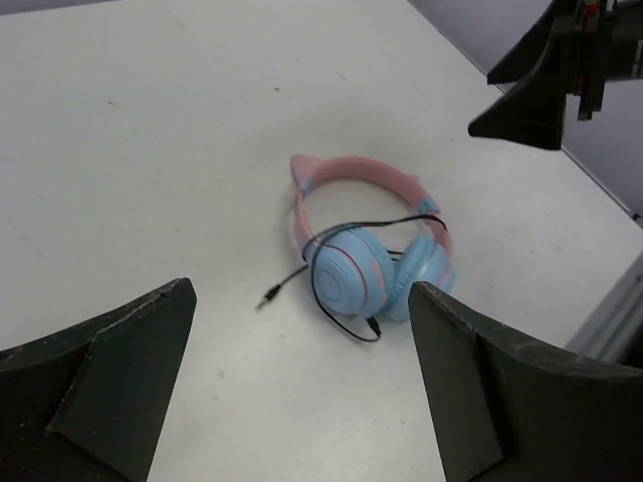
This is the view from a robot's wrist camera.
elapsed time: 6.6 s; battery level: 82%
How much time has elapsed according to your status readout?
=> The elapsed time is 6.6 seconds.
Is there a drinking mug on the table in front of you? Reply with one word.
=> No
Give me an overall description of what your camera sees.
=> I see a pale tabletop with a pair of pink and light blue headphones lying on it, along with a dark cable. Two black gripper fingers reach in from the bottom of the view. Another dark, pointed object, which looks like part of a second gripper, comes in at the top right.
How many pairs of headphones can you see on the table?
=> There is one pair of headphones on the table.
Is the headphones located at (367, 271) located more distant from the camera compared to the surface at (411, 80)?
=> no
